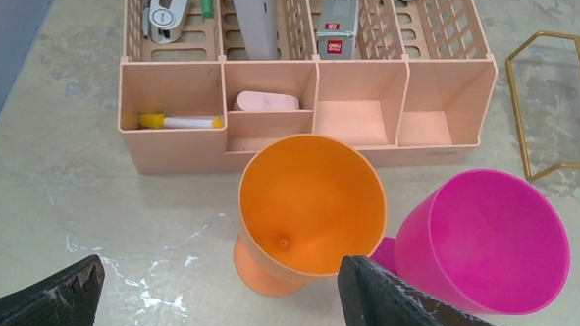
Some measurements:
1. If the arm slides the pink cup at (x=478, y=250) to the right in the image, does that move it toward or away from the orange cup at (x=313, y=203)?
away from
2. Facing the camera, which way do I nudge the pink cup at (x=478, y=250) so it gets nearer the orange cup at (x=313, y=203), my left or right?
right
